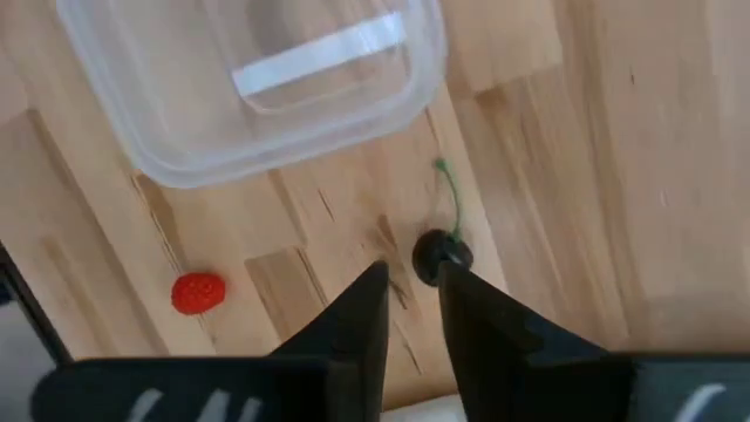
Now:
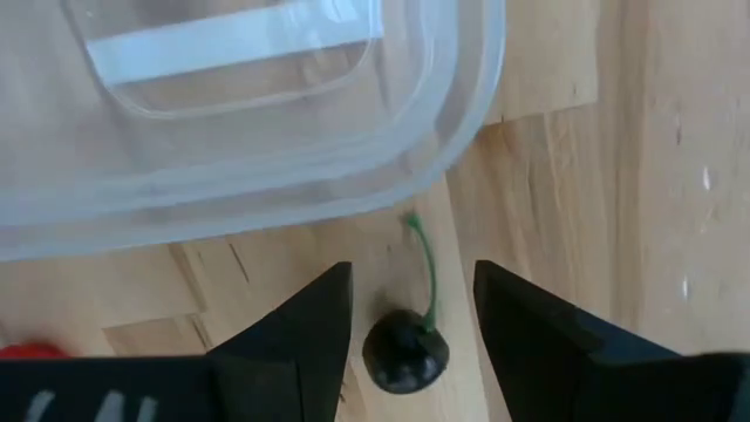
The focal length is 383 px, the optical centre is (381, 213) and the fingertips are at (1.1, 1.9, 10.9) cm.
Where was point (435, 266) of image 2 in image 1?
[457, 195]
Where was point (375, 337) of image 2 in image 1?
[419, 250]
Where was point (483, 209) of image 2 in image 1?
[489, 150]
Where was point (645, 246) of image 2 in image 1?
[621, 167]
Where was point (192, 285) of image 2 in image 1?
[295, 222]
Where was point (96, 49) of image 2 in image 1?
[237, 75]
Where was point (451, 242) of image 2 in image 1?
[469, 176]
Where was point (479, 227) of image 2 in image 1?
[488, 163]
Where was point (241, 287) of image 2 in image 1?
[329, 225]
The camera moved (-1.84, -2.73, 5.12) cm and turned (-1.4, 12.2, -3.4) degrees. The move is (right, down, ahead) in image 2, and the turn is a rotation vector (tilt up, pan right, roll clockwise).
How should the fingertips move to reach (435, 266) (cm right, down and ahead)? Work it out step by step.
Same point in image 1: (457, 195)
Lens distortion: small
With the camera's turn undone = (457, 195) rotated by (1.4, -12.2, 3.4) degrees = (376, 188)
Shift in y = 188 - 266 = -78 px
Pixels from centre = 188 - 213 = -25 px
Depth = (focal length * move down - pixels from centre * move ahead) / shift = (383 * (-2.73) - (-25) * 5.12) / (-78) = (-1045.59 - (-128)) / (-78) = -917.59 / (-78) = 11.8 cm
Right of the camera = (x - centre x) * depth / focal length = (435 - 381) * 11.8 / 383 = 1.7 cm
Down from the camera = (y - centre y) * depth / focal length = (266 - 213) * 11.8 / 383 = 1.6 cm
From the fingertips = (right, down, depth) - fingertips = (1.7, 1.6, 11.8) - (1.1, 1.9, 10.9) = (0.6, -0.3, 0.9) cm
Between the fingers? maybe
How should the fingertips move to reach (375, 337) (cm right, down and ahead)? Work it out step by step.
Same point in image 1: (419, 250)
Lens distortion: small
With the camera's turn undone = (419, 250) rotated by (1.4, -12.2, 3.4) degrees = (335, 240)
Shift in y = 240 - 337 = -97 px
Pixels from centre = 240 - 213 = 27 px
Depth = (focal length * move down - pixels from centre * move ahead) / shift = (383 * (-2.73) - 27 * 5.12) / (-97) = (-1045.59 - 138.24) / (-97) = -1183.83 / (-97) = 12.2 cm
Right of the camera = (x - centre x) * depth / focal length = (375 - 381) * 12.2 / 383 = -0.2 cm
Down from the camera = (y - centre y) * depth / focal length = (337 - 213) * 12.2 / 383 = 3.9 cm
From the fingertips = (right, down, depth) - fingertips = (-0.2, 3.9, 12.2) - (1.1, 1.9, 10.9) = (-1.3, 2.0, 1.3) cm
Between the fingers? no
